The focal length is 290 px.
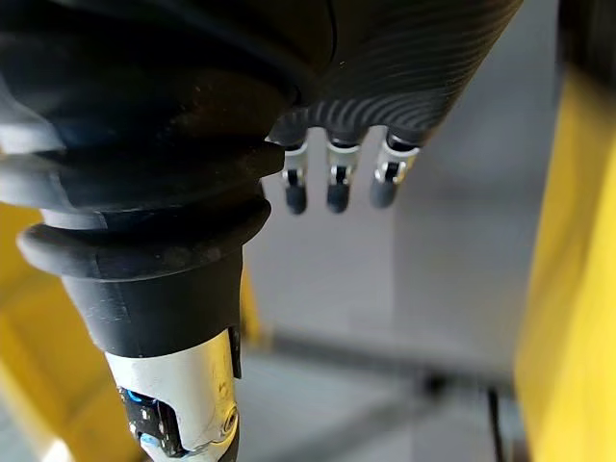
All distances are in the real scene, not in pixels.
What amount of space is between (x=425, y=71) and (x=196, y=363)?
0.272 feet

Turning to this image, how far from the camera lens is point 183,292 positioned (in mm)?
56

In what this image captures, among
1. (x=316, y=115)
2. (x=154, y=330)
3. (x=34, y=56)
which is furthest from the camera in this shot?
(x=316, y=115)

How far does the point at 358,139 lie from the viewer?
14.9cm

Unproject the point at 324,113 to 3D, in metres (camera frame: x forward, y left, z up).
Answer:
(0.082, -0.006, 0.038)

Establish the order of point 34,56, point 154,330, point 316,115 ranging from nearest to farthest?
point 34,56
point 154,330
point 316,115

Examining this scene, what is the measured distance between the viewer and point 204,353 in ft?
0.20

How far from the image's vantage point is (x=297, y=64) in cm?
5.1

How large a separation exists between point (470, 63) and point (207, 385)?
3.62 inches

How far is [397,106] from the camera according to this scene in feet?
0.26

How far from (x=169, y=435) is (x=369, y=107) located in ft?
0.31

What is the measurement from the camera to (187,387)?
2.45 inches

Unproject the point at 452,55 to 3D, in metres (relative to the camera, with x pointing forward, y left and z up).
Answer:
(0.060, -0.031, 0.040)

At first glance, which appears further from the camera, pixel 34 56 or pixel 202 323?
pixel 202 323

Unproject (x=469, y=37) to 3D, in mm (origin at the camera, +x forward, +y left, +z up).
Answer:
(56, -32, 41)

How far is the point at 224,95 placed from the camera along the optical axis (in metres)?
0.05

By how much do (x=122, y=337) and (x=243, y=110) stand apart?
4.8 centimetres

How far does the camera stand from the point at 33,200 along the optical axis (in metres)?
0.04

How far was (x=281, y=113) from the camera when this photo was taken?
6.0 centimetres

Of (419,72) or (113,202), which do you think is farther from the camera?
(419,72)

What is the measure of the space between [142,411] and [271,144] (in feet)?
0.20

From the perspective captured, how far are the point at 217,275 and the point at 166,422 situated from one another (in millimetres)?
34

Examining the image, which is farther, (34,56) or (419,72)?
(419,72)
